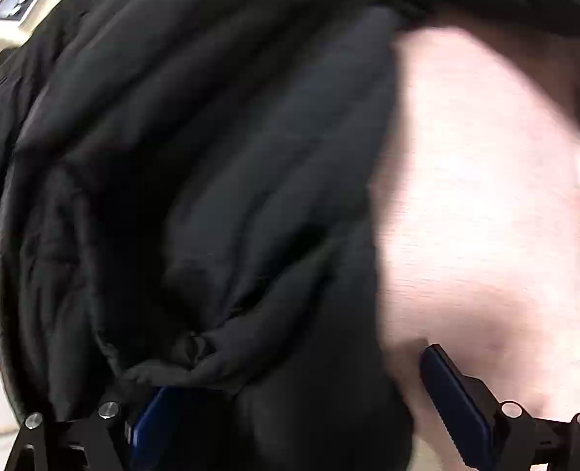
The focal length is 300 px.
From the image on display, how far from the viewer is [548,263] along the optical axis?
0.073 m

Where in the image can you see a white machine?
(1, 2)

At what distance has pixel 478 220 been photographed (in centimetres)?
8.4

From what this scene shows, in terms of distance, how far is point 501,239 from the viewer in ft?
0.264

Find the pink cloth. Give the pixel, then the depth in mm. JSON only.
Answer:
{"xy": [503, 220], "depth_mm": 80}

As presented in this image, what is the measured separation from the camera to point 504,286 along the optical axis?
0.260ft
